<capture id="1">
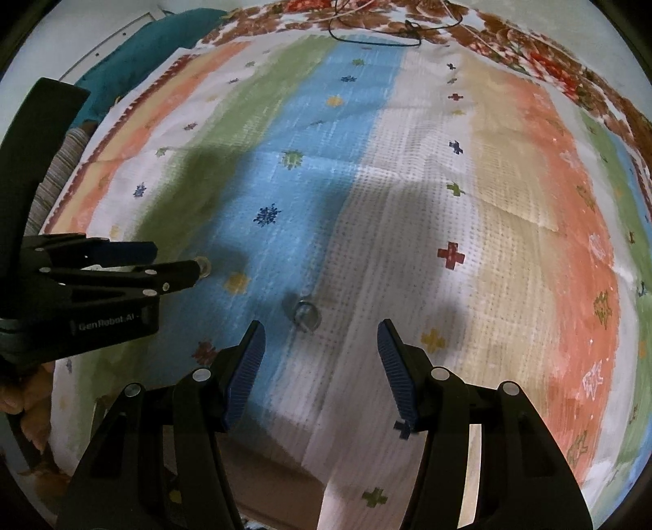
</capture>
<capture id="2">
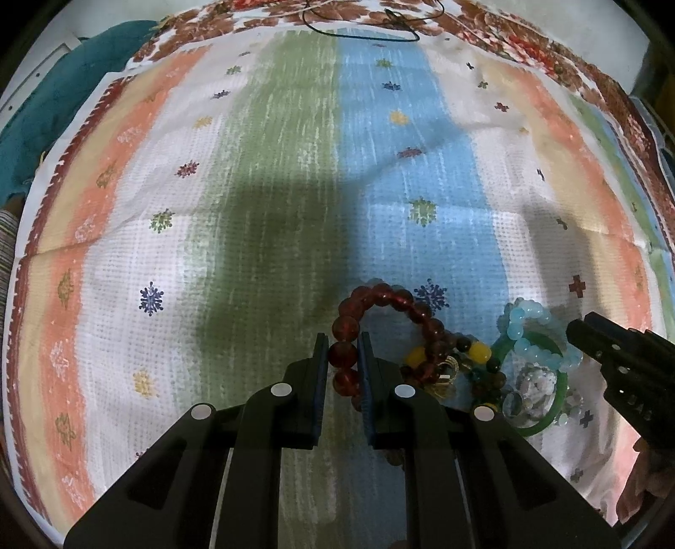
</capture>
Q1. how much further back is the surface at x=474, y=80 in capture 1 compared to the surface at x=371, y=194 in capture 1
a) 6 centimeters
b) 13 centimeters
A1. a)

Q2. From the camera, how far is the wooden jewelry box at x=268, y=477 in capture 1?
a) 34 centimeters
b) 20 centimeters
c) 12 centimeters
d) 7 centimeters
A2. c)

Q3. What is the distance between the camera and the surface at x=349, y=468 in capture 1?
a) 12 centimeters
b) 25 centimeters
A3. a)

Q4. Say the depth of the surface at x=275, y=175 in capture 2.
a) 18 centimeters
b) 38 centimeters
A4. a)

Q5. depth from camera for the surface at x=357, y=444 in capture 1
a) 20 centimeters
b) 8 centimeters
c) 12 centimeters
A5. c)

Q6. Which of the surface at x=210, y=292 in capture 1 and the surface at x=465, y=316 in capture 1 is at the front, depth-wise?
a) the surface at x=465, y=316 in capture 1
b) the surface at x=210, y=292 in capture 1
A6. a)

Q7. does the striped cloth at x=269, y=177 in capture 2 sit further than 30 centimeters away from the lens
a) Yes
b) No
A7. b)

